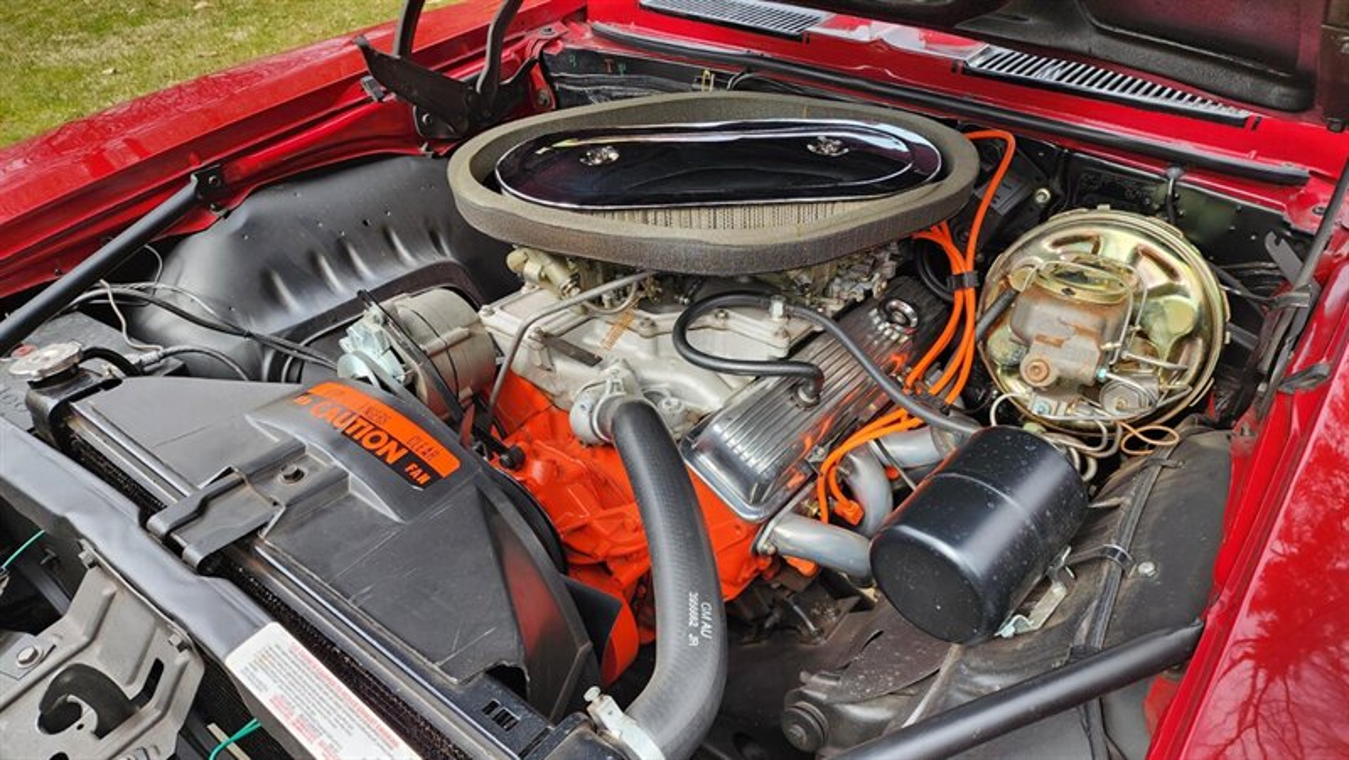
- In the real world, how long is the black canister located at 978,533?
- roughly 0.19 metres
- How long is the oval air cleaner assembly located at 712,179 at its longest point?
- roughly 0.56 metres
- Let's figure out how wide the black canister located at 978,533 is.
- roughly 0.13 metres
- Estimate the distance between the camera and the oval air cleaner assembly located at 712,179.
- roughly 1.26 metres
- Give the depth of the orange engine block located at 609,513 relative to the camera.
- roughly 1.24 metres
